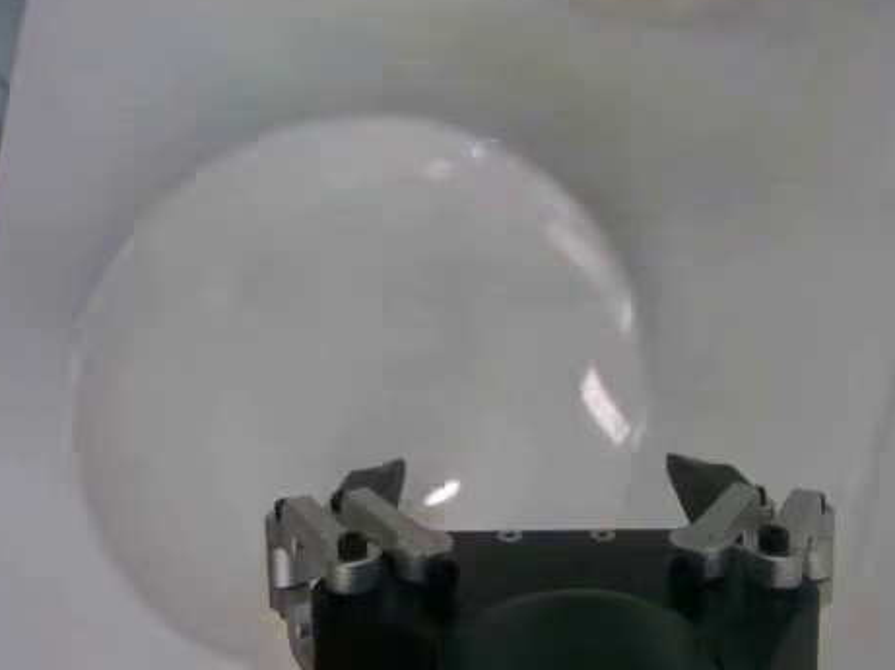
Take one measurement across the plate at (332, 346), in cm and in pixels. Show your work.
Real size ≈ 30.3 cm
Edge pixels: (78, 450), (620, 269)
Apparent size = √((620 − 78)² + (450 − 269)²) = 571 px
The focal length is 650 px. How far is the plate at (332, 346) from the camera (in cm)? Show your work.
Depth = focal length × real size / apparent size = 650 × 30.3 / 571 = 34.5 cm
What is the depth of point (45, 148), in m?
0.313
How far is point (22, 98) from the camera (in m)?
0.309
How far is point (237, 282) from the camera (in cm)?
33.6
